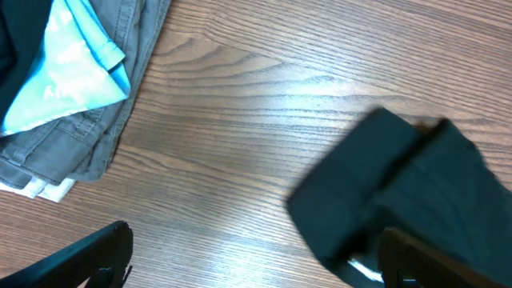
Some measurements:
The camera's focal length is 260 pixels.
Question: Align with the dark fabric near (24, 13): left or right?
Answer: Left

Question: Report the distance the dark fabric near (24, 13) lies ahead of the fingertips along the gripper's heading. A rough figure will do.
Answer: Approximately 11 cm

